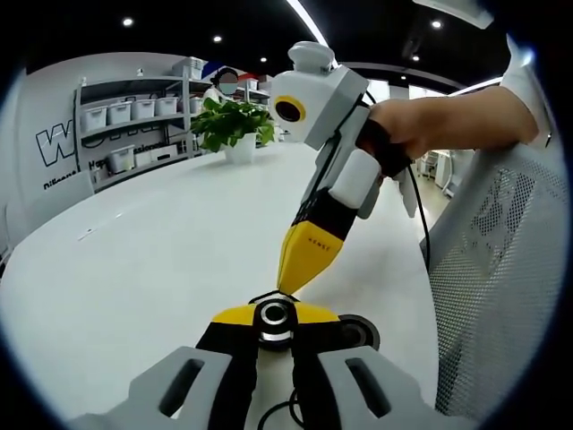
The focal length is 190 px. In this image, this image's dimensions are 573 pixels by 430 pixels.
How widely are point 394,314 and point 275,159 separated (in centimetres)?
75.7

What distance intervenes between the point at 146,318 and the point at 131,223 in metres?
0.256

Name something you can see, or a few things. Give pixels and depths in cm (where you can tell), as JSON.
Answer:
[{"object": "wheel", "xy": [275, 319], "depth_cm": 11.0}, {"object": "thin black rubber ring", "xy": [266, 296]}]

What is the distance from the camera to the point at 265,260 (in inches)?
7.88

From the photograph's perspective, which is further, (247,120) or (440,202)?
(440,202)

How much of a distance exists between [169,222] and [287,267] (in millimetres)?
269

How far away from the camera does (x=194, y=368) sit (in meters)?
0.050

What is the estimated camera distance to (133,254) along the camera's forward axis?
0.655 feet

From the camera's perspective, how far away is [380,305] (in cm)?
13.4

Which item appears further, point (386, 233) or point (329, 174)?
point (386, 233)

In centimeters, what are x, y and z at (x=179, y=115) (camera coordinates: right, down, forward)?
(-127.2, -128.0, 184.4)

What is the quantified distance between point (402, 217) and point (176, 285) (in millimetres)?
343

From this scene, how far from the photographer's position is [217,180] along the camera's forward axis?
0.521 m

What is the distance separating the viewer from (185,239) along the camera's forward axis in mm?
239

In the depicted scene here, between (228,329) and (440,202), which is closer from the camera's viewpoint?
(228,329)

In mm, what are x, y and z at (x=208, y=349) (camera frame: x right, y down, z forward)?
(-31, 54, 60)

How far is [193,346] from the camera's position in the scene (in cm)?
10.4

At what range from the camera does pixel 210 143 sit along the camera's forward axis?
2.309 ft
